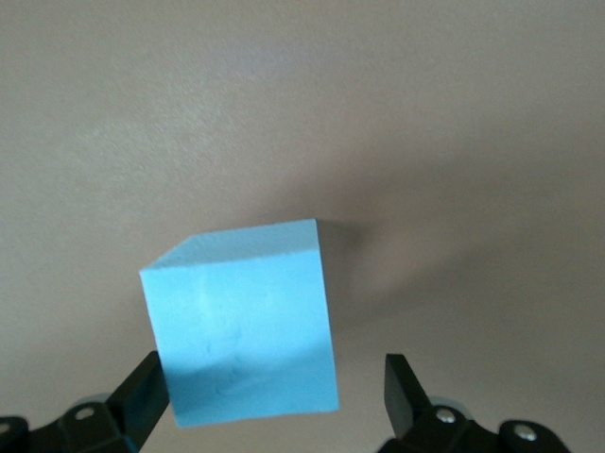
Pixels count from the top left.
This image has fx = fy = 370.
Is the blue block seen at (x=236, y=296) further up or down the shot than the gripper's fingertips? up
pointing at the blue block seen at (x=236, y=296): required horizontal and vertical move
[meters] 0.011 to the left; 0.044 up
